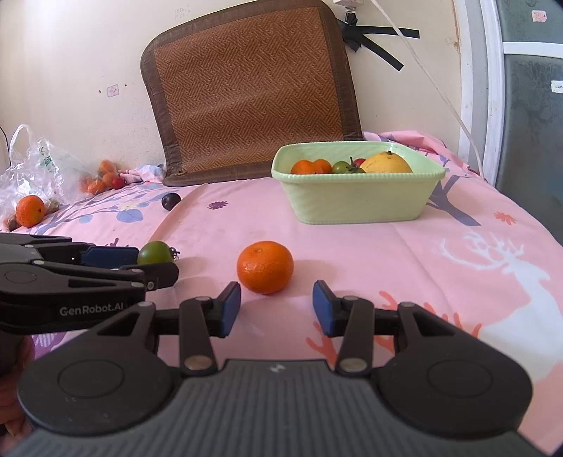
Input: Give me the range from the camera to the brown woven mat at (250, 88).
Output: It's roughly 43.3 cm from the lens.
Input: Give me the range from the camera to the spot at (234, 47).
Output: It's roughly 39.5 cm from the lens.
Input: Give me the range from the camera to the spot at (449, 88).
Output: It's roughly 41.0 cm from the lens.
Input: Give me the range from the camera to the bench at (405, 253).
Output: It's roughly 19.5 cm from the lens.
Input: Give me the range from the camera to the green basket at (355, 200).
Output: It's roughly 22.7 cm from the lens.
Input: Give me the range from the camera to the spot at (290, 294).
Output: It's roughly 17.4 cm from the lens.
